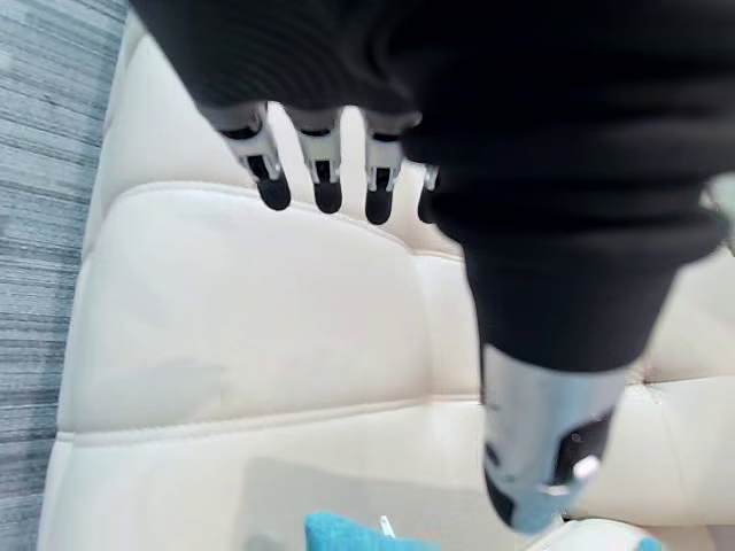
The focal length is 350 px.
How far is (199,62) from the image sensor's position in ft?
0.22

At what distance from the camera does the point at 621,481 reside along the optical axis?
498 millimetres

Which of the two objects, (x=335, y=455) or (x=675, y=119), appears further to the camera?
(x=335, y=455)

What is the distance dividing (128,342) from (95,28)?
77.2cm

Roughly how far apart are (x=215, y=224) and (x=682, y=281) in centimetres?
65.9

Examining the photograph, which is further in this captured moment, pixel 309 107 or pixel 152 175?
pixel 152 175

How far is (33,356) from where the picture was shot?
18.35 inches

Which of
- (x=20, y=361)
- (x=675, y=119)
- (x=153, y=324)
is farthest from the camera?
(x=20, y=361)

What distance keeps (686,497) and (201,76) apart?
679 mm

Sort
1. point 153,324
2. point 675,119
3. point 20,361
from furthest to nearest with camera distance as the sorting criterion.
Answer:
point 20,361 > point 153,324 > point 675,119

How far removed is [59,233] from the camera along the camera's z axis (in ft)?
1.71

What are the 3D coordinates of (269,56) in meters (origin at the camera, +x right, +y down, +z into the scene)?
(-0.019, -0.041, 0.061)

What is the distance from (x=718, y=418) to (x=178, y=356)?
2.172ft

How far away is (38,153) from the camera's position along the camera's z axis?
20.95 inches

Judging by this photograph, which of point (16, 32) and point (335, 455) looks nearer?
point (335, 455)

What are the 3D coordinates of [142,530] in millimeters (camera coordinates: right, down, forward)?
(-124, 128, 183)

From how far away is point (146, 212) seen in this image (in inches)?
10.29

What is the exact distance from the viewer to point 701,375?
1.642ft

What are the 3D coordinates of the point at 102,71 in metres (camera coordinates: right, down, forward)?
(-0.501, -0.394, 0.631)

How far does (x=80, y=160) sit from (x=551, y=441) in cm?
76.0

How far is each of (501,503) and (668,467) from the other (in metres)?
0.59

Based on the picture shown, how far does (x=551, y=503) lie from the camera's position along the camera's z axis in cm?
6.5

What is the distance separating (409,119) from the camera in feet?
0.23
